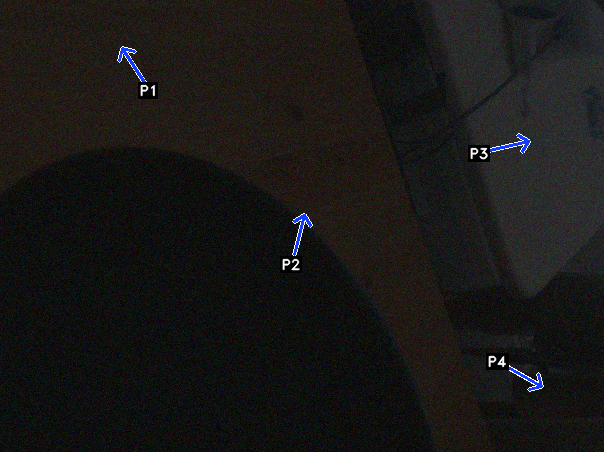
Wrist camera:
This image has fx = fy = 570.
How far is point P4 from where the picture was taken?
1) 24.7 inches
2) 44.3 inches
2

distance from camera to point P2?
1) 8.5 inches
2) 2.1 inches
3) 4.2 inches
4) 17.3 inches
4

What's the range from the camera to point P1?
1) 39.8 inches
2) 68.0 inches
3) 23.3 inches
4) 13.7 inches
4

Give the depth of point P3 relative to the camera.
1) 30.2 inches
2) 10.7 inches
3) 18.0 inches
1

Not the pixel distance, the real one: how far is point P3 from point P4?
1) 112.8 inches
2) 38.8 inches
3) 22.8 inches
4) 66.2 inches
3

